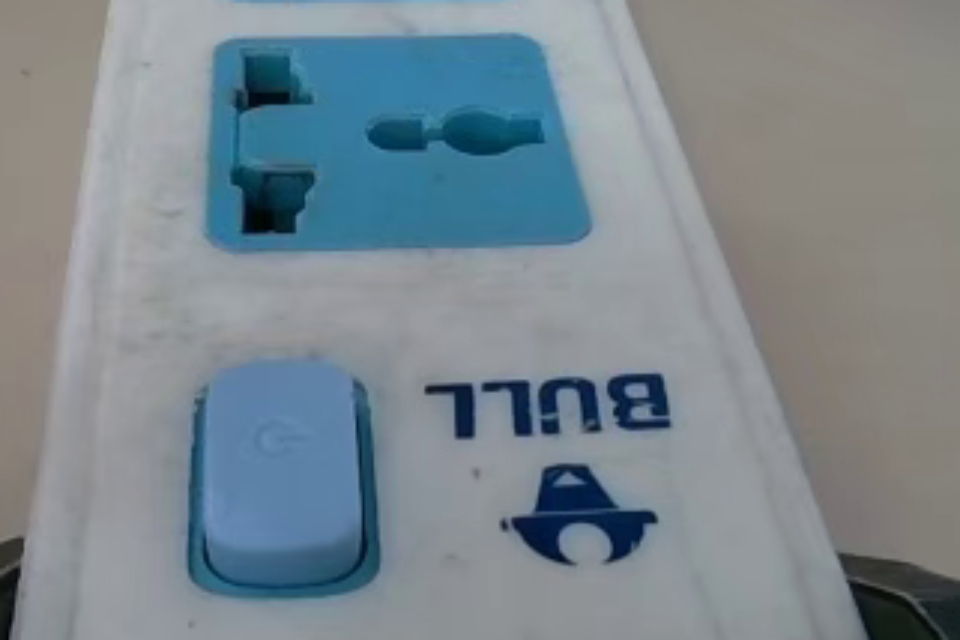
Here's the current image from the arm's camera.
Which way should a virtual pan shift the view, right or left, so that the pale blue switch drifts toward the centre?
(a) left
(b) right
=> a
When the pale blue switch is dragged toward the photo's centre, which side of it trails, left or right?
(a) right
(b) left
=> b
